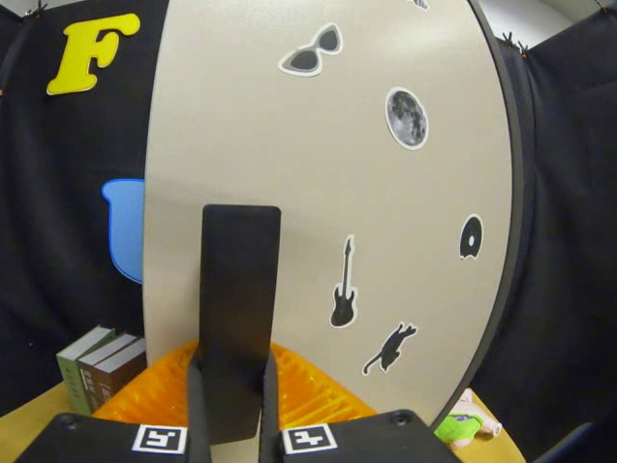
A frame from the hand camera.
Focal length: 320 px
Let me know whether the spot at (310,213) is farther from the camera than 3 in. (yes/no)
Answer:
Yes.
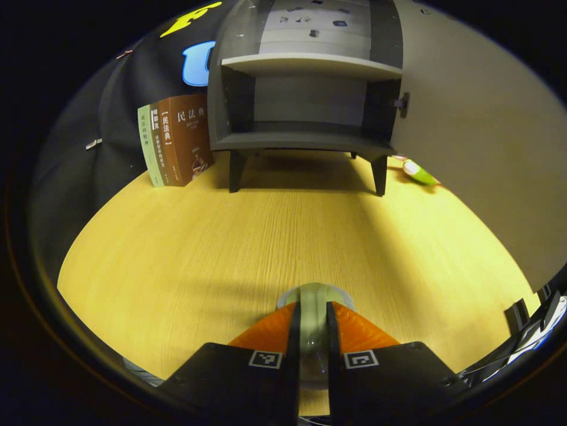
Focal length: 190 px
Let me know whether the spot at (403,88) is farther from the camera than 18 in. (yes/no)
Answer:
No.
